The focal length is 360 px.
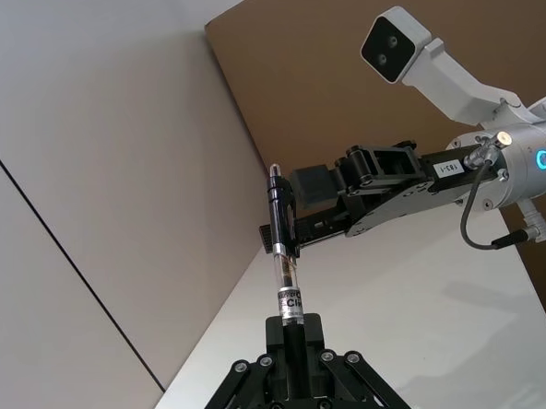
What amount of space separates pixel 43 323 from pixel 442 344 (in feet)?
1.588

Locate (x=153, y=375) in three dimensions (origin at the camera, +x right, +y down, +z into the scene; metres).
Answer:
(-0.189, 0.271, 0.567)

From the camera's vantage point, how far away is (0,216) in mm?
437

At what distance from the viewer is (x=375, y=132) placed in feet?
2.599

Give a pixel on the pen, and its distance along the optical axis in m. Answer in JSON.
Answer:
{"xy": [285, 256], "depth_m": 0.177}

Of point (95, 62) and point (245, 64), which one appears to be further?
point (245, 64)

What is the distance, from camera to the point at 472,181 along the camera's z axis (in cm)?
23.0

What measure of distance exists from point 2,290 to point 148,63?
485mm

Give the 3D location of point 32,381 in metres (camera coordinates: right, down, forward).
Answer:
(-0.285, 0.211, 0.425)

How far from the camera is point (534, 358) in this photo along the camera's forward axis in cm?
35.3

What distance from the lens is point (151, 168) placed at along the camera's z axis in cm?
66.5

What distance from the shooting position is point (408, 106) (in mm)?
738

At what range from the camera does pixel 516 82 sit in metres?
0.655

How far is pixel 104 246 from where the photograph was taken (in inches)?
21.58

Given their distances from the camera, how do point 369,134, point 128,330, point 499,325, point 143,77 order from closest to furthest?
point 499,325, point 128,330, point 143,77, point 369,134

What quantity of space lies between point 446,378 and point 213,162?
623 mm

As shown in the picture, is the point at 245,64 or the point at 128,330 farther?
the point at 245,64

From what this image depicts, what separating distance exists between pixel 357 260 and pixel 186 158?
397 mm
